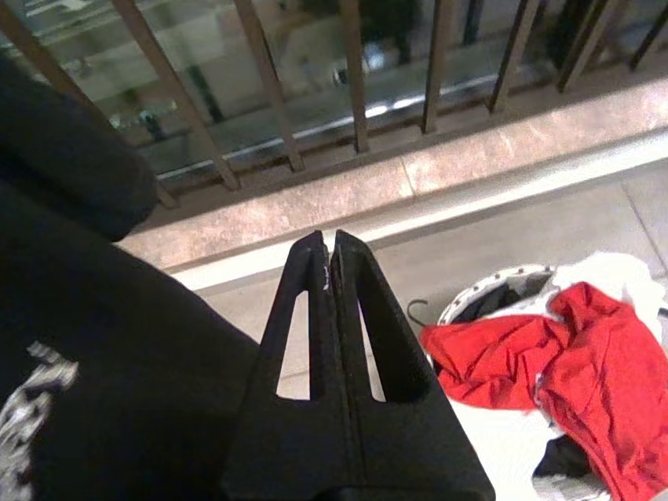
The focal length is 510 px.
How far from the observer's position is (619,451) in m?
0.748

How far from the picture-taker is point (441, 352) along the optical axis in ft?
2.795

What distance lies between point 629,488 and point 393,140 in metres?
0.688

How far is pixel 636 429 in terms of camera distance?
746 mm

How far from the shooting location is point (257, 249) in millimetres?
1050

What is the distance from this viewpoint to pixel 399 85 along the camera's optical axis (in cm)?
92.8

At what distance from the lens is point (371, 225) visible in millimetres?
1188

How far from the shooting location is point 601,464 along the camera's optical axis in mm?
759

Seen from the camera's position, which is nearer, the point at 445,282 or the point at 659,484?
the point at 659,484

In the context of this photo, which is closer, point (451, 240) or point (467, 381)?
point (467, 381)

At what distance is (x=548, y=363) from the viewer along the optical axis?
0.805 m

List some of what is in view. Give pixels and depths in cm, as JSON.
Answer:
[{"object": "garment", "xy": [580, 373], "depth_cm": 76.0}, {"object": "basket", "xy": [487, 287], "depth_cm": 91.1}]

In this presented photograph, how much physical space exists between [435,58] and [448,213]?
19.11 inches

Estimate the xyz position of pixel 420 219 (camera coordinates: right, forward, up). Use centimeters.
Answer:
(20.0, 123.4, 7.3)

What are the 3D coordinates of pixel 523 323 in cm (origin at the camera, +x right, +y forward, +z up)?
(30.2, 84.8, -11.9)

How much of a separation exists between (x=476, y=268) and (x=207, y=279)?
0.641 meters

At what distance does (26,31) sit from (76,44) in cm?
6.4
